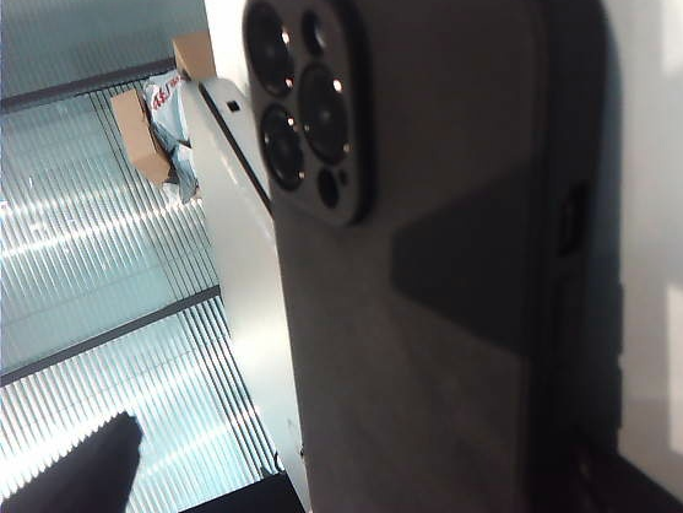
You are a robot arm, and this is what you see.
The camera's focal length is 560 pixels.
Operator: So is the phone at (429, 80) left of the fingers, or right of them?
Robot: right
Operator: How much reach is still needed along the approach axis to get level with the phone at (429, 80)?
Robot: 1.1 centimetres
